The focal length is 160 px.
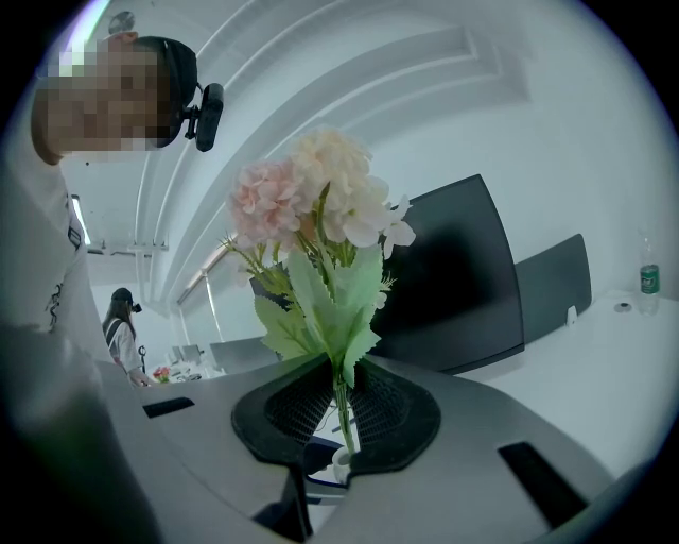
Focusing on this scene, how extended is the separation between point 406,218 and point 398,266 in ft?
0.28

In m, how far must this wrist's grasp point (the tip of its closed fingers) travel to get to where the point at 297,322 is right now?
0.03

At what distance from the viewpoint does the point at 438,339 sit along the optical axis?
259 millimetres

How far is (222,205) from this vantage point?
0.88 metres

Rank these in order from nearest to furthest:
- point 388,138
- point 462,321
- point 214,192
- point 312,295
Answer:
point 312,295 → point 462,321 → point 388,138 → point 214,192

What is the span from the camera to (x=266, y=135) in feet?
2.10

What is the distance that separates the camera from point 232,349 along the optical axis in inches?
30.13

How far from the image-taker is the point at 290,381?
0.206 ft

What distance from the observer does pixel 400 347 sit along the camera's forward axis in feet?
0.94

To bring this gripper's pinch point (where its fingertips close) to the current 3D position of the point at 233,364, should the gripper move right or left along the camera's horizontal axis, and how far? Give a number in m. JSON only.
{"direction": "left", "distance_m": 0.636}

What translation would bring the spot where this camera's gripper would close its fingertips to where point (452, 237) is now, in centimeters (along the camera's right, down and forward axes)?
(19.5, -11.0, 12.8)

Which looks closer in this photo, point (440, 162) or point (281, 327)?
point (281, 327)

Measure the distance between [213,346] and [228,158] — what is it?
119.4 cm

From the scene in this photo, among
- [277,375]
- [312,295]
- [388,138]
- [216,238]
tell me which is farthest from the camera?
[216,238]

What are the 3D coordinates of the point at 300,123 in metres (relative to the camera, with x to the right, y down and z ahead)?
(-0.199, -0.742, 0.623)

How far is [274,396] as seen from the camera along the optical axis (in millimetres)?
52

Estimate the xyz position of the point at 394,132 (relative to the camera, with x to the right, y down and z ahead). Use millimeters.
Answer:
(192, -498, 450)

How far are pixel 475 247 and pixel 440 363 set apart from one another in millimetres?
228

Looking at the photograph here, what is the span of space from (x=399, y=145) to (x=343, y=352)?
0.63 m

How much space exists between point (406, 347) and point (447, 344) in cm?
7.7

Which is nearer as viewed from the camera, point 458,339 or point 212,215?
point 458,339

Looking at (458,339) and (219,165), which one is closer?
(458,339)

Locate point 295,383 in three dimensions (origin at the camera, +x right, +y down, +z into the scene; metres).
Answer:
(-0.021, 0.052, 0.065)

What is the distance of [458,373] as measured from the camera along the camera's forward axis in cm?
24.6

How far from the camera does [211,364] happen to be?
34.78 inches

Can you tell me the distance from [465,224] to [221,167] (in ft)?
3.84

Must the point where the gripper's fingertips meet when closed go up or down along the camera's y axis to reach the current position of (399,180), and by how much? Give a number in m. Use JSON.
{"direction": "up", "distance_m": 0.348}
